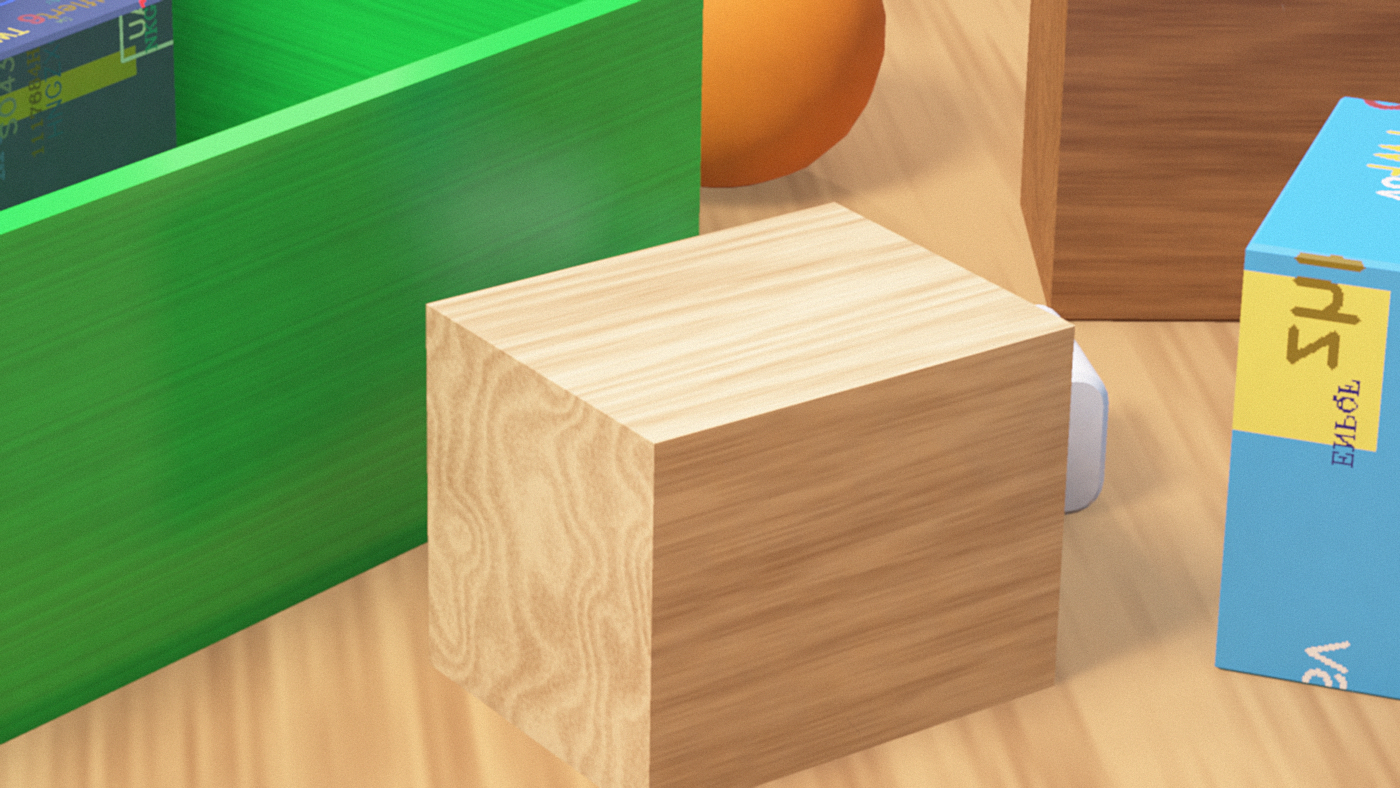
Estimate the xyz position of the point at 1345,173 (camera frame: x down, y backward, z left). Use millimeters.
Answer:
(-32, -629, -93)

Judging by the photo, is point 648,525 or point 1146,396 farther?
point 1146,396

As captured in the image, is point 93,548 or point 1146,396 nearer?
point 93,548

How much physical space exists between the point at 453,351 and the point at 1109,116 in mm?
170

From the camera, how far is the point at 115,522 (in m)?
0.609

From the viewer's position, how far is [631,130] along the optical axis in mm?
675

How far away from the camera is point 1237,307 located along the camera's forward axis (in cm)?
74.6

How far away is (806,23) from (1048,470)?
182 mm

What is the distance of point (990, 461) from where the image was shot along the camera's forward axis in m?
0.602

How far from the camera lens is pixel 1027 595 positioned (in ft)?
2.019

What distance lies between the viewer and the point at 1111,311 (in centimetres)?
74.6

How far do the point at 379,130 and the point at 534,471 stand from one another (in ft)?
0.218

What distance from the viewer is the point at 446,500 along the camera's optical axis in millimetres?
613

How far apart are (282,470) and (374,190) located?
43mm

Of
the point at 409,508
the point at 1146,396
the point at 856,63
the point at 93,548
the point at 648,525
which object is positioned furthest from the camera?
the point at 856,63

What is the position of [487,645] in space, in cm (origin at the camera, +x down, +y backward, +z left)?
(3.5, -61.2, 3.0)

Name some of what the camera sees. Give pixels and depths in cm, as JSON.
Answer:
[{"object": "block", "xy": [745, 500], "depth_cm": 57.7}]

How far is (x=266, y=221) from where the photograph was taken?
24.25 inches
